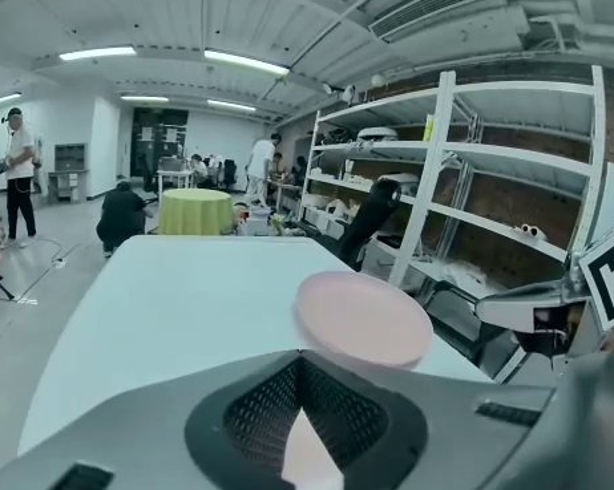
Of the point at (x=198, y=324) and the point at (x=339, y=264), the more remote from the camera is the point at (x=339, y=264).
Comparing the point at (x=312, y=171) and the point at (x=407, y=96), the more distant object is the point at (x=312, y=171).
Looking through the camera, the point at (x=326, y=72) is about 2.93 m away.
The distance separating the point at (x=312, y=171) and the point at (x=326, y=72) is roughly 2.00 m.
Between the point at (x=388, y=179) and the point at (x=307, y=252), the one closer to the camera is the point at (x=307, y=252).
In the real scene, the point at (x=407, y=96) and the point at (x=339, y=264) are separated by 1.69 m, point to point.
